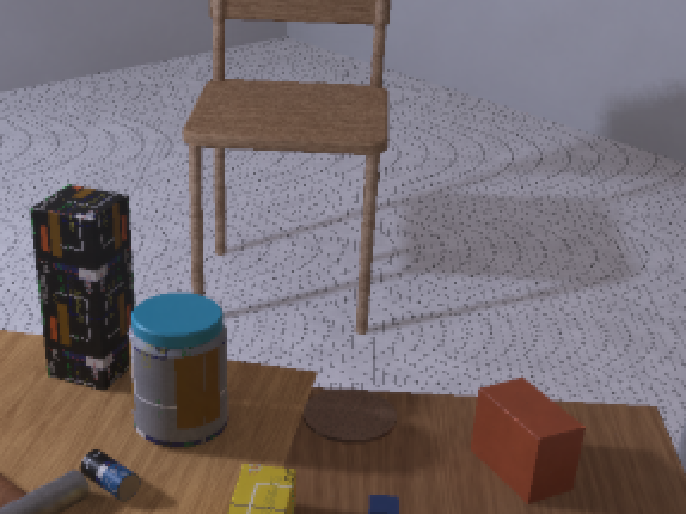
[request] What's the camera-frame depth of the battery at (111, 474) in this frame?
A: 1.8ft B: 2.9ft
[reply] B: 2.9ft
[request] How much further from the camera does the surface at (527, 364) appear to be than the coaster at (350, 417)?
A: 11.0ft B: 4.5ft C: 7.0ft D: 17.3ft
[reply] B: 4.5ft
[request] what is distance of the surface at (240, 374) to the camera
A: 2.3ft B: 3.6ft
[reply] B: 3.6ft
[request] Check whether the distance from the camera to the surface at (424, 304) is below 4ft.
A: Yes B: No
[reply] B: No
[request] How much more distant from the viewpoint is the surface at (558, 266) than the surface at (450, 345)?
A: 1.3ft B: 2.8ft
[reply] A: 1.3ft
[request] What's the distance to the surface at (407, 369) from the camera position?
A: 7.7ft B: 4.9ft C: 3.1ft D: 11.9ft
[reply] A: 7.7ft
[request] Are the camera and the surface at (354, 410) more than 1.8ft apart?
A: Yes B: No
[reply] A: Yes
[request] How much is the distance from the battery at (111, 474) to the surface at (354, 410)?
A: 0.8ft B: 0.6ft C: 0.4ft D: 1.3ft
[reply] A: 0.8ft
